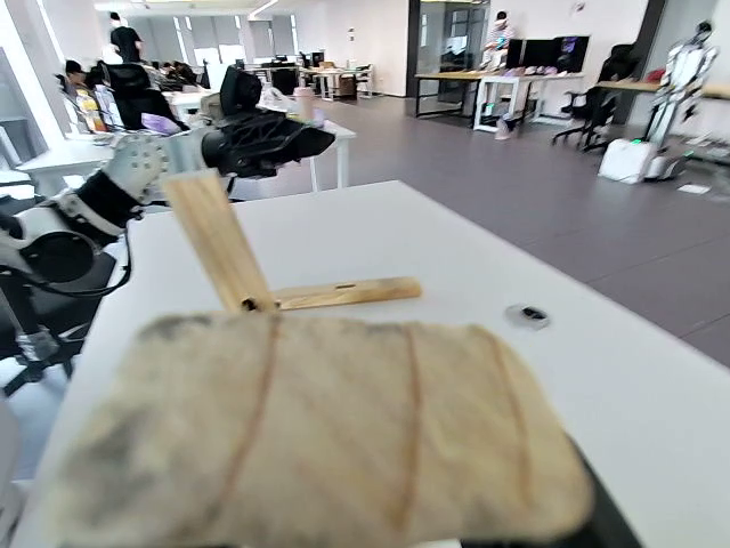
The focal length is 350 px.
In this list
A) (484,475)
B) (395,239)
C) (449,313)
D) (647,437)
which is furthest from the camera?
(395,239)

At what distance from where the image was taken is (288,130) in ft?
1.248

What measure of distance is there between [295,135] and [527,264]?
1.399ft

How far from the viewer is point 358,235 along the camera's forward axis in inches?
27.99

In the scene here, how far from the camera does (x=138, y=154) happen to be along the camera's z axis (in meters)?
0.391

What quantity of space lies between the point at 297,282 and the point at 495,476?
524 millimetres

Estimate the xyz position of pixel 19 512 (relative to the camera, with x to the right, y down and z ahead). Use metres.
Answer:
(-0.296, 0.182, 0.291)

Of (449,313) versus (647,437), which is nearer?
(647,437)

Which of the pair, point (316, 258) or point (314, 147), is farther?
point (316, 258)

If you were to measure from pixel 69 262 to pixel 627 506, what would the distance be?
1.979 ft

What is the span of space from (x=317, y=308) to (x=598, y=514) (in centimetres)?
45.4

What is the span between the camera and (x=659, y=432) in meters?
0.330

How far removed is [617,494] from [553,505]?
0.948 ft

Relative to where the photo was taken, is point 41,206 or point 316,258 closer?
point 41,206

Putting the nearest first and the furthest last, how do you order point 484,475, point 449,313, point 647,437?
point 484,475, point 647,437, point 449,313

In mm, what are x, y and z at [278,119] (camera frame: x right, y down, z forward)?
(-89, -202, 380)

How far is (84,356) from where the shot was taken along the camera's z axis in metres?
0.454

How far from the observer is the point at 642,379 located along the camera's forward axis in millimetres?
382

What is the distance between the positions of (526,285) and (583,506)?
503mm

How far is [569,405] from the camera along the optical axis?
1.178ft

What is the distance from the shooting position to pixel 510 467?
8.9cm

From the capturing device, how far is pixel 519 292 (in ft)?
1.713

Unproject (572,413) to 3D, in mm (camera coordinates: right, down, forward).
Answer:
(215, 112, 351)
